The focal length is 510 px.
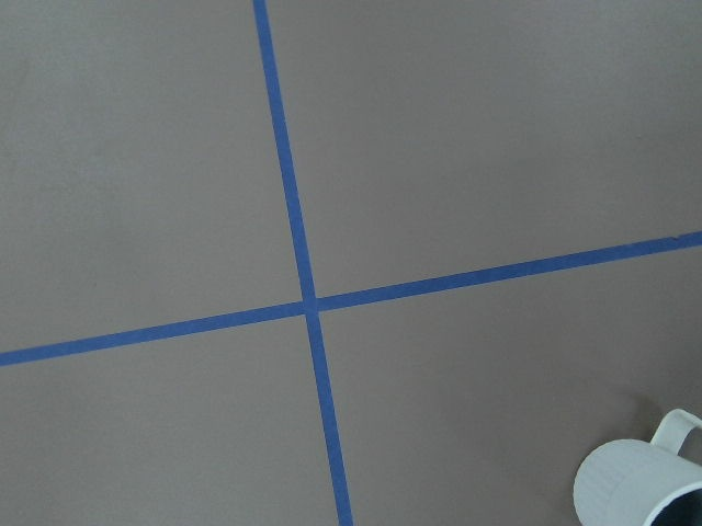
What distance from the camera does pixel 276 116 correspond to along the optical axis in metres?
0.386

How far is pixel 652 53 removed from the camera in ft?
1.227

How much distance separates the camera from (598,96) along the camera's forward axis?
374 millimetres

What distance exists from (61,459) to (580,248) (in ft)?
1.344

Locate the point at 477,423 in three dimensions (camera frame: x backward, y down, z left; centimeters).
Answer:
(-36.1, 11.2, -8.9)

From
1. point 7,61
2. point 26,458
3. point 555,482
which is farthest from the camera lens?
point 7,61

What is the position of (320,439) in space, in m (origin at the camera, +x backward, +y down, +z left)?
(-0.366, 0.125, 0.022)

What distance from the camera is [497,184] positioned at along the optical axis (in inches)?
14.69

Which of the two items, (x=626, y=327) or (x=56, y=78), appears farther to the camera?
(x=56, y=78)

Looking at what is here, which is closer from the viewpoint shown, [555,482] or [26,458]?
[555,482]

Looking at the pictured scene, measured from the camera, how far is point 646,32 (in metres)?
0.376

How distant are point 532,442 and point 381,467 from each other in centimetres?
10.8

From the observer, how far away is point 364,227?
376 millimetres

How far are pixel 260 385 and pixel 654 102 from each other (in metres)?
0.354

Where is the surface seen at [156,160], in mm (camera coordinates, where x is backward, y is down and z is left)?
(-389, -81, 149)

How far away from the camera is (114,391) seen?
1.237 ft

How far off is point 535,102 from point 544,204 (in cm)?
7.6

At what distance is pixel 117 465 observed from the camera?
1.224ft

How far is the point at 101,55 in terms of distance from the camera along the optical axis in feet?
1.307

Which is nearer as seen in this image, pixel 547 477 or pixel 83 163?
pixel 547 477

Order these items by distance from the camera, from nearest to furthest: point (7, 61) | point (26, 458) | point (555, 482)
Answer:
point (555, 482) → point (26, 458) → point (7, 61)

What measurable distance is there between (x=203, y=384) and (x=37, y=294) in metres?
0.146

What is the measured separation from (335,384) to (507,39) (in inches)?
11.24
